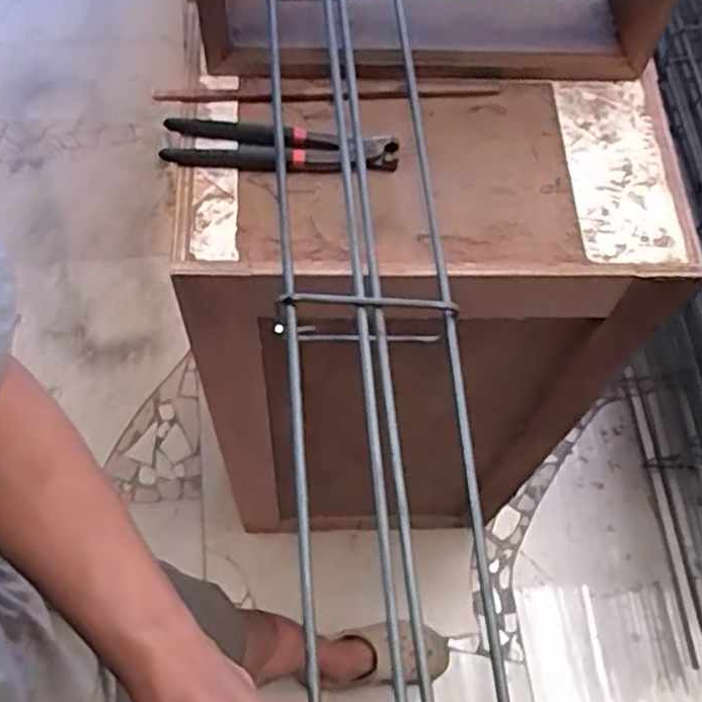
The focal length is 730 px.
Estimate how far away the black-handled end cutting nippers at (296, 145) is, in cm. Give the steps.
Edges: (160, 149), (398, 166)
Actual span ≈ 22.6 cm
Span in pixels = √((398 − 160)² + (166 − 149)²) = 239 px
Distance from the camera = focal length × actual span ÷ span in pixels = 730 × 22.6 ÷ 239 = 69.0 cm
